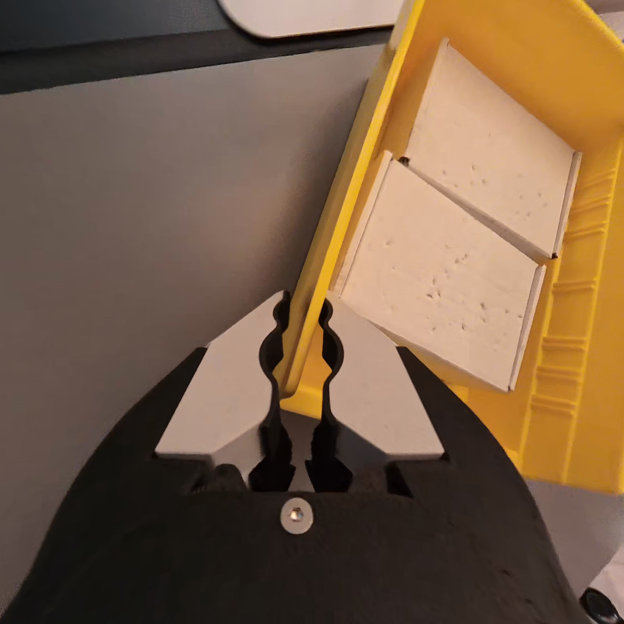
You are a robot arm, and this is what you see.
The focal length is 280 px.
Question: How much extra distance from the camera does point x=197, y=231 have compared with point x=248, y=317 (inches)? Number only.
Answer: 3.4

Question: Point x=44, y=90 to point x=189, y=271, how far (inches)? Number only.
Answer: 5.3

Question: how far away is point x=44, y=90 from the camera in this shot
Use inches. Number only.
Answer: 6.7

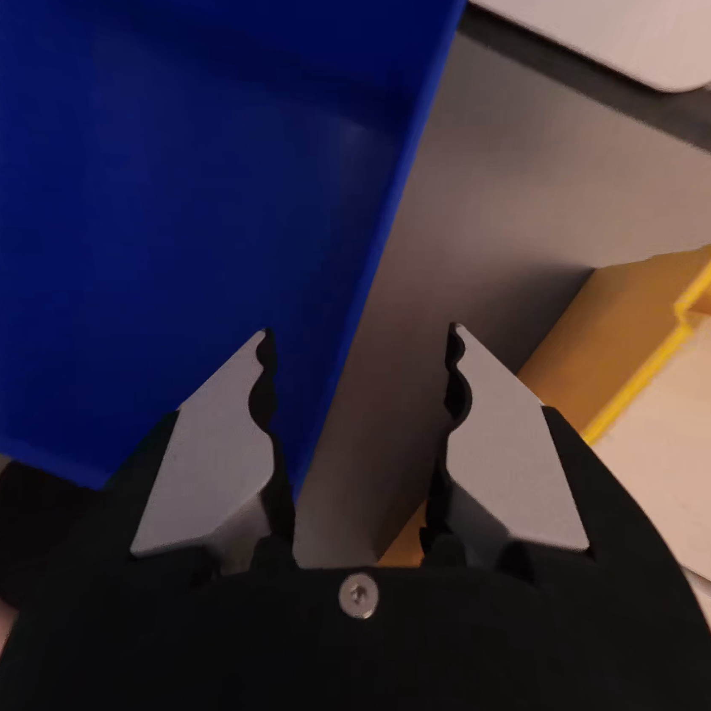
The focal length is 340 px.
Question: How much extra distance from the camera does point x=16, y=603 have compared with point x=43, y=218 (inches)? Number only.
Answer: 4.1

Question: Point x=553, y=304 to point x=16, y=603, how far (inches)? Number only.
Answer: 20.1

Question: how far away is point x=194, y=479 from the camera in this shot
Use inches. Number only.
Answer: 2.9

